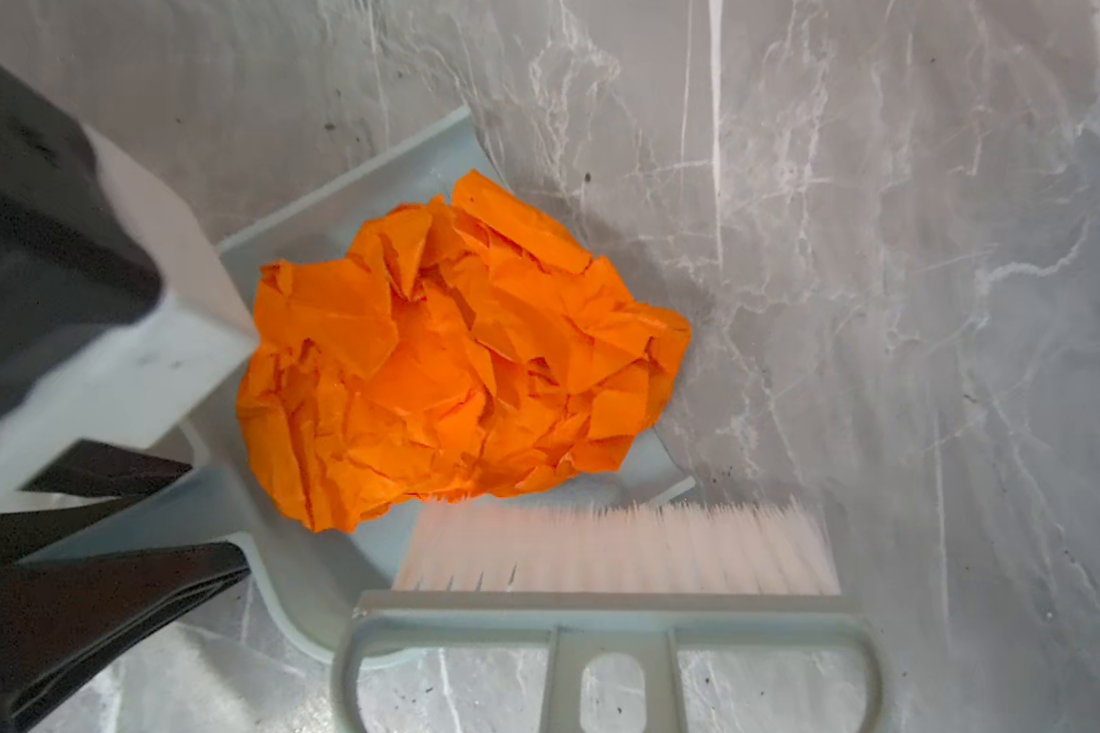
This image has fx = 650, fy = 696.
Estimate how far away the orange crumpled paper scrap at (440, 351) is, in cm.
17.9
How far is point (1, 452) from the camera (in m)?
0.083
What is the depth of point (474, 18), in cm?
21.6
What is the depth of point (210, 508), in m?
0.172
